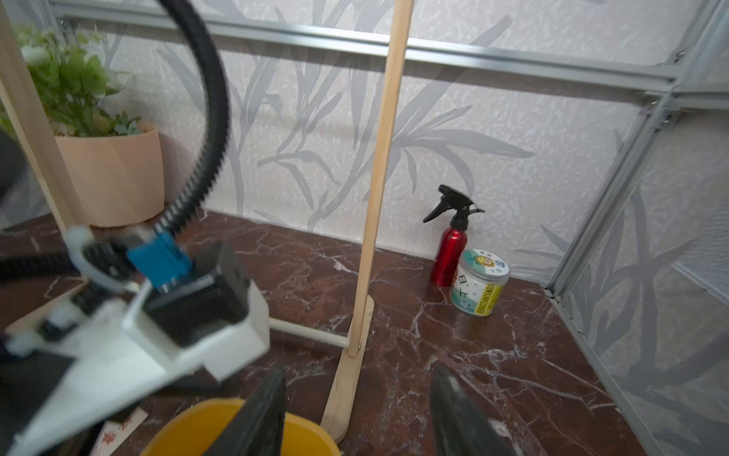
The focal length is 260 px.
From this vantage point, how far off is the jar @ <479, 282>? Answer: 436mm
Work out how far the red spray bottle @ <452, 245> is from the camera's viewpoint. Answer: 485mm
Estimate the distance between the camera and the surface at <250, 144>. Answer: 627mm
